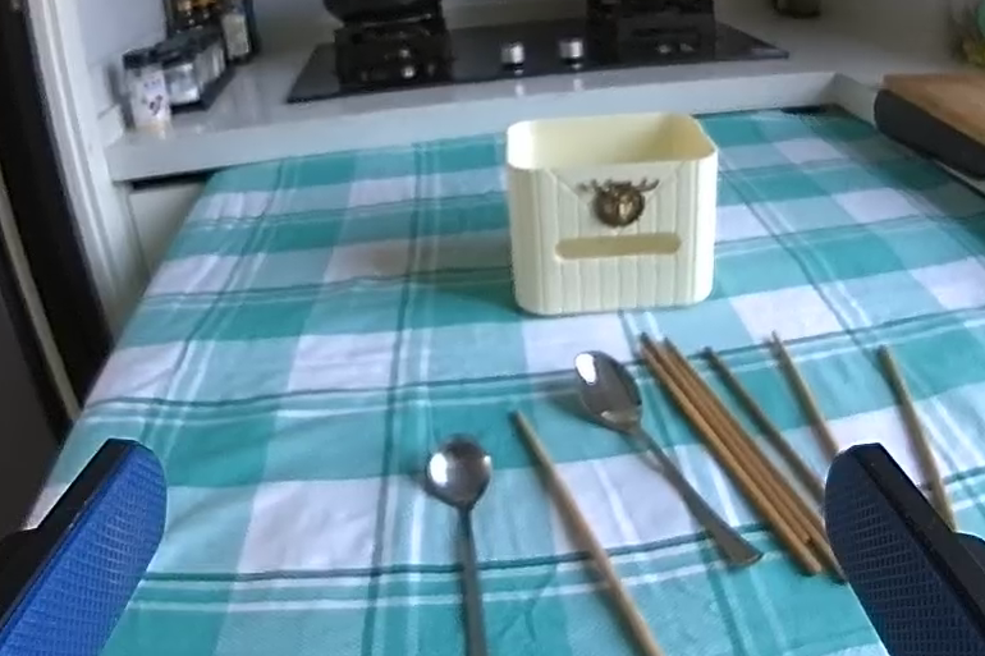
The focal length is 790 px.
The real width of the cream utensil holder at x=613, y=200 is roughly 0.156m.
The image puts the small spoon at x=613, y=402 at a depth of 0.495m.
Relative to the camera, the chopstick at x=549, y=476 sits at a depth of 0.452m.
